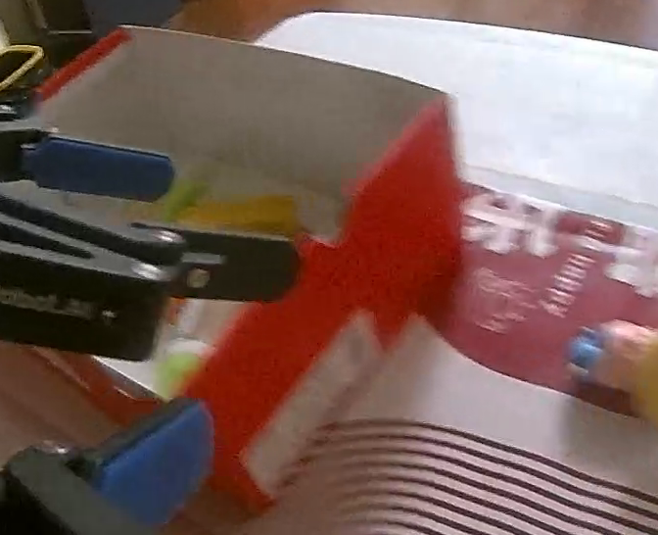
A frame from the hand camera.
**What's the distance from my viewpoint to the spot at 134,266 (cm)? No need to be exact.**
16

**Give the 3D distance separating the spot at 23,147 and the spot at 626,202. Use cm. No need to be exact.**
35

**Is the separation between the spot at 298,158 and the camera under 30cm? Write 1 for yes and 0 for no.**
0

